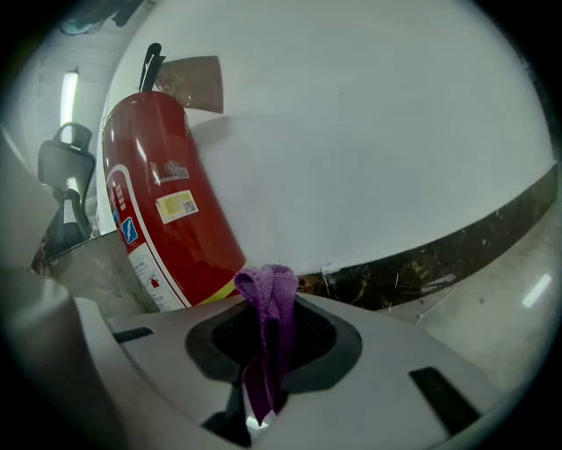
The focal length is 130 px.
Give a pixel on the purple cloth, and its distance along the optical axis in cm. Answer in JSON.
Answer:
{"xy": [267, 302], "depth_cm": 8.9}

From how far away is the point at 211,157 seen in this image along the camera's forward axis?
17.7 centimetres

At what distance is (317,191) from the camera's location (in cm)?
14.5

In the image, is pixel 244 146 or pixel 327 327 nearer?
pixel 327 327

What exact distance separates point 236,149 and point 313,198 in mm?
121

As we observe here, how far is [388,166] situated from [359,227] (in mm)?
74

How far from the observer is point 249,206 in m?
0.180

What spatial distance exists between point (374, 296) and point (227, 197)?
253mm

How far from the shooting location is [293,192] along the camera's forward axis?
0.509 ft

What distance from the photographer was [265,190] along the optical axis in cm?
16.6

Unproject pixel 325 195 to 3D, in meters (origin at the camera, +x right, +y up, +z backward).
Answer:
(0.052, 0.034, -0.144)

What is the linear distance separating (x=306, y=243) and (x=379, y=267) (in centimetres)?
9.8

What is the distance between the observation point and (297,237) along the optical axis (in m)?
0.170

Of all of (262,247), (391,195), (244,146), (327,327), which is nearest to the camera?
(327,327)

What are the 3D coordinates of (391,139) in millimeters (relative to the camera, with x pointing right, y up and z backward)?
(116, 90, -99)

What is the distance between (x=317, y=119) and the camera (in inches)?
4.72

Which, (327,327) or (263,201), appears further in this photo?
(263,201)

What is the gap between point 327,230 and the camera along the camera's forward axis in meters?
0.155
